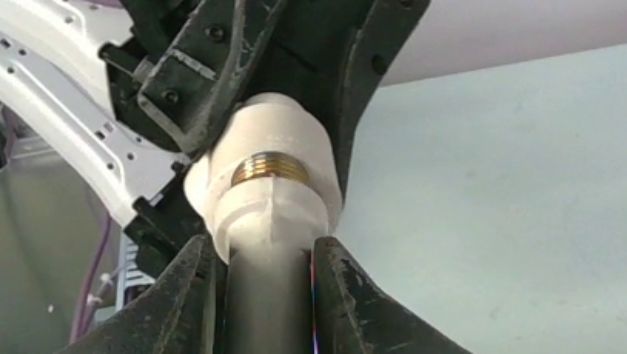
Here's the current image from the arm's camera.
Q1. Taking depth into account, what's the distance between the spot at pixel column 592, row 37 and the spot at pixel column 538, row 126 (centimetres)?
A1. 21.6 centimetres.

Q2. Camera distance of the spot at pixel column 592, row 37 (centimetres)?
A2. 89.4 centimetres.

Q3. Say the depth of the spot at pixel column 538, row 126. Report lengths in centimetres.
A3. 76.2 centimetres.

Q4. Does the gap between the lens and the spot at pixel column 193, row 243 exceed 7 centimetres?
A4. Yes.

